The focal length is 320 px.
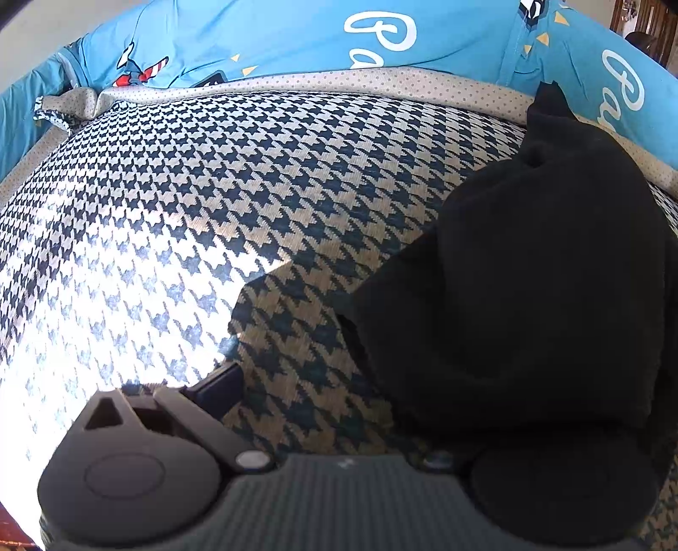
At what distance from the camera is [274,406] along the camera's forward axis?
0.145 meters

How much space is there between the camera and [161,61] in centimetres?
30.8

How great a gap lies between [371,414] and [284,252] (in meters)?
0.110

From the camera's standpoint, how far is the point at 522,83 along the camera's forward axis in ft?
0.868

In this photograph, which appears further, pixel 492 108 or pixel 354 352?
pixel 492 108

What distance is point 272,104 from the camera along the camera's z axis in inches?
11.61

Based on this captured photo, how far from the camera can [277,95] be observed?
316mm

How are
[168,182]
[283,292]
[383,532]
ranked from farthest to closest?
[168,182] → [283,292] → [383,532]

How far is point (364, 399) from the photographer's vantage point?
148mm

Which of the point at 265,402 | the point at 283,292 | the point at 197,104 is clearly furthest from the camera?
the point at 197,104

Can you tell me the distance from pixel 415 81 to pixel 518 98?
121 mm

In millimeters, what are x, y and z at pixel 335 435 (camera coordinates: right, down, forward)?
(-5, 67, 138)

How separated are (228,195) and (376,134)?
0.455 feet

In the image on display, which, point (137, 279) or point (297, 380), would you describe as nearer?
point (297, 380)

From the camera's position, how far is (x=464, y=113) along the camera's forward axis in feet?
0.948

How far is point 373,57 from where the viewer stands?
278 mm

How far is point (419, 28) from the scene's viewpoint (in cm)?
25.1

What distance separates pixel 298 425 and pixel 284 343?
0.044 m

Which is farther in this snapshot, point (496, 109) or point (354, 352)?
point (496, 109)

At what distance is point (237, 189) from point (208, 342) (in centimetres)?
12.3

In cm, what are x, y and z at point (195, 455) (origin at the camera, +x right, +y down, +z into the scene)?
(-3.3, 3.5, 5.6)

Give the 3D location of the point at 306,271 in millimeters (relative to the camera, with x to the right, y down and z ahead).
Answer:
(-24, -12, 187)

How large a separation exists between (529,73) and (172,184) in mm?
396
